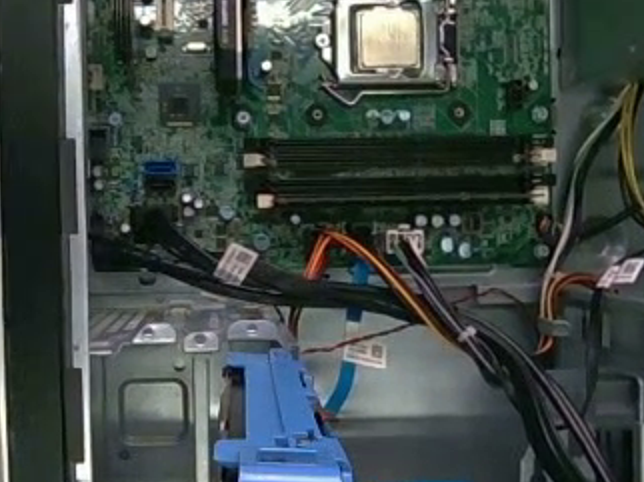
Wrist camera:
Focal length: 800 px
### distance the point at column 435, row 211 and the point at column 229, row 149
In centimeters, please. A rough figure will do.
~11 centimeters

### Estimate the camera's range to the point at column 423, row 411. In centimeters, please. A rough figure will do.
~45 centimeters

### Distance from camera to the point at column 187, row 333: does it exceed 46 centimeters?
no

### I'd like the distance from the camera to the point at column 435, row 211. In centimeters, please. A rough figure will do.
~42 centimeters

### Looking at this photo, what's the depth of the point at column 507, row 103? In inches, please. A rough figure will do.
~17 inches

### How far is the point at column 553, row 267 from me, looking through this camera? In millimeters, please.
~427 millimeters

